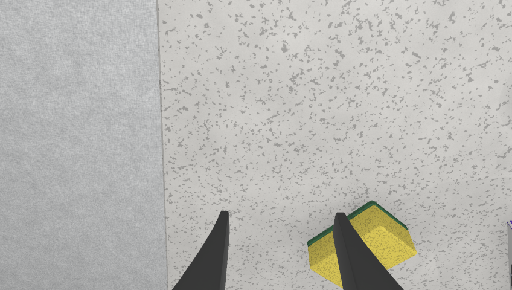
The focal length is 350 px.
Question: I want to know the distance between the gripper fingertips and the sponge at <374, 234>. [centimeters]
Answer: Around 20.3 centimeters, I'd say.

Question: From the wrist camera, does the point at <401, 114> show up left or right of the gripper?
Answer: That's right.

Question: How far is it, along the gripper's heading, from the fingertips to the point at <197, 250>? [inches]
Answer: Approximately 6.0 inches.

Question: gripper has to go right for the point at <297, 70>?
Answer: Yes.

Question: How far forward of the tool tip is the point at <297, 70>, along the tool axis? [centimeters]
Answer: I'd say 14.8 centimeters.

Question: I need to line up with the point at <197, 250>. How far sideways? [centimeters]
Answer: For the point at <197, 250>: 7.9 centimeters to the left.

